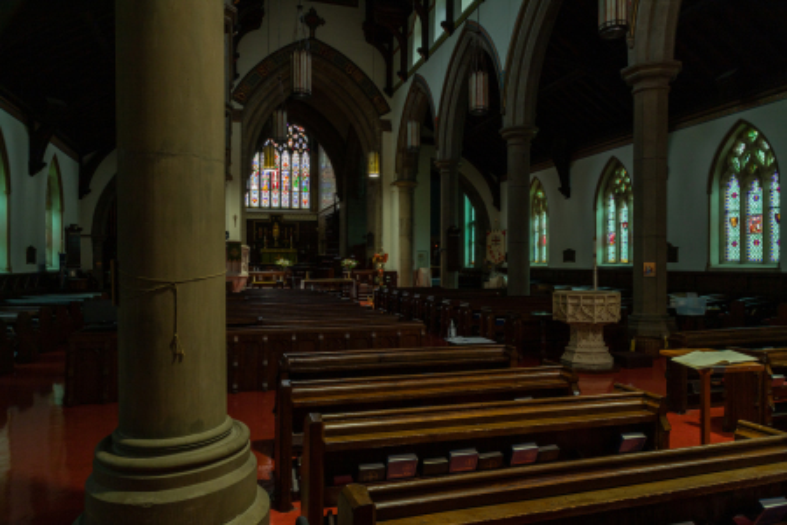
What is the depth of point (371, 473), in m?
2.41
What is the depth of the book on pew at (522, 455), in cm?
257.4
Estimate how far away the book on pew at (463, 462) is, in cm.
249.8
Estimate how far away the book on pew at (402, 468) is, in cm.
240.0
